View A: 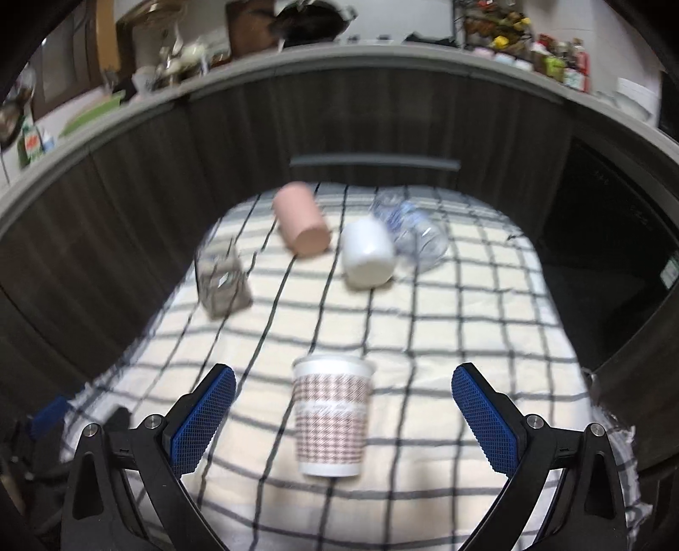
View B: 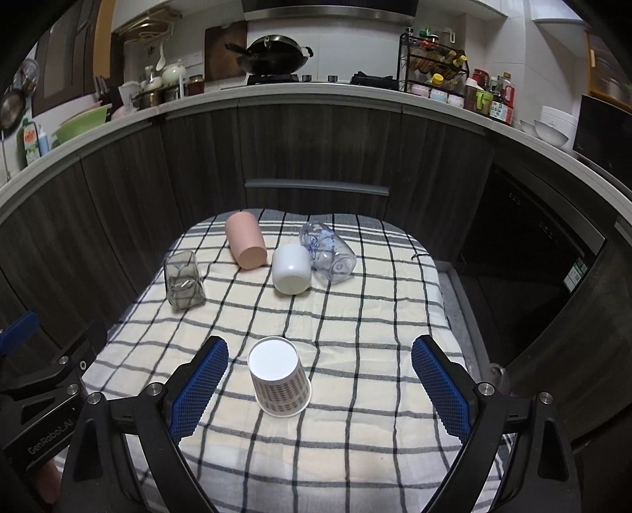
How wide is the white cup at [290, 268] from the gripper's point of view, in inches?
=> Something like 2.6 inches.
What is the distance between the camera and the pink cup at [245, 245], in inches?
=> Roughly 16.7 inches.
